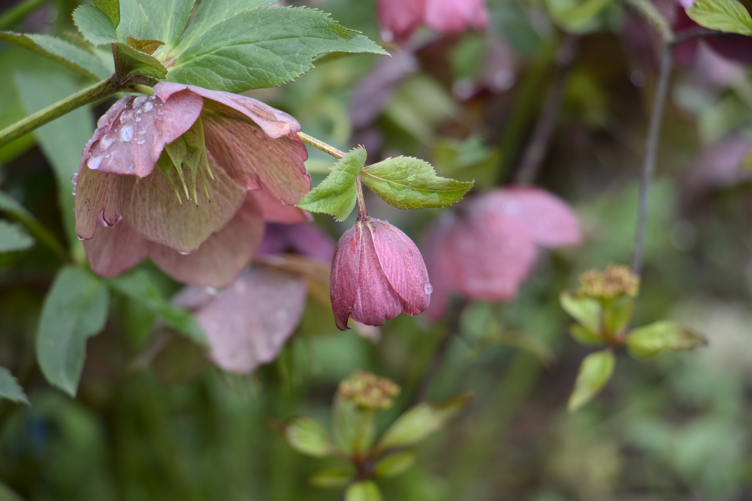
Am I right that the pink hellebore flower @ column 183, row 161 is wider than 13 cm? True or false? false
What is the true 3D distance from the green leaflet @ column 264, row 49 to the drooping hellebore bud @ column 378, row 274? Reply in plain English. The real-world distance between the green leaflet @ column 264, row 49 and the drooping hellebore bud @ column 378, row 274 is approximately 6.1 cm.
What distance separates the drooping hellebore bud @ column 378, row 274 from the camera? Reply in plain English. Seen from the camera, the drooping hellebore bud @ column 378, row 274 lies at a depth of 19.1 cm.
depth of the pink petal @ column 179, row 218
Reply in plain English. From where the picture was taken, the pink petal @ column 179, row 218 is about 21.4 cm away.
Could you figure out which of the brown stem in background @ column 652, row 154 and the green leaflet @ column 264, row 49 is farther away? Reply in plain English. In this photo, of the brown stem in background @ column 652, row 154 and the green leaflet @ column 264, row 49, the more distant one is the brown stem in background.
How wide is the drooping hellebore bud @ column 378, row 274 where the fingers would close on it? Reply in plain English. The width across the drooping hellebore bud @ column 378, row 274 works out to 2.5 cm.
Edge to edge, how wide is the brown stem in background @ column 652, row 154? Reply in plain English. Side to side, the width of the brown stem in background @ column 652, row 154 is about 0.3 cm.
